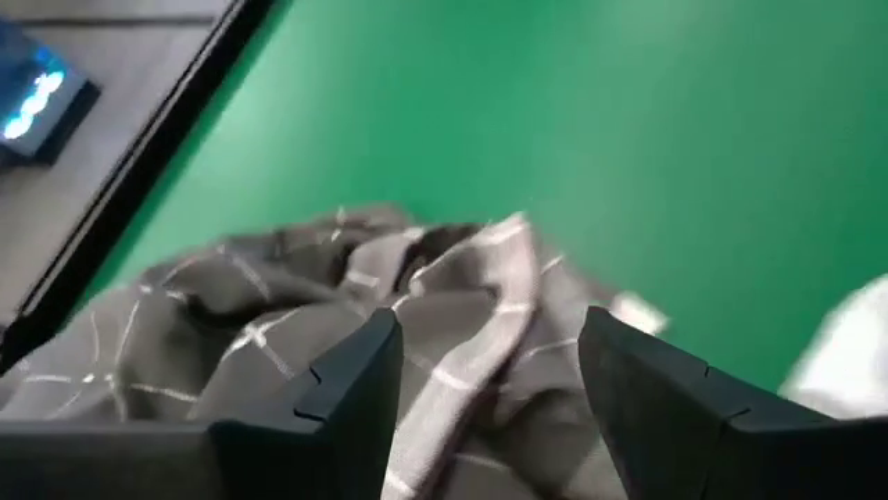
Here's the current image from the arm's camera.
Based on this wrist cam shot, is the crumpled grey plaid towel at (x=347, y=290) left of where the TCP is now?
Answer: Yep
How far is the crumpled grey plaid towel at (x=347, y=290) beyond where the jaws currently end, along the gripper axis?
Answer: 3.1 inches along the approach axis.
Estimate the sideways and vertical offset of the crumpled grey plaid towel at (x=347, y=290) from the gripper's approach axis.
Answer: You'd move 2.1 inches left and 1.0 inches down.
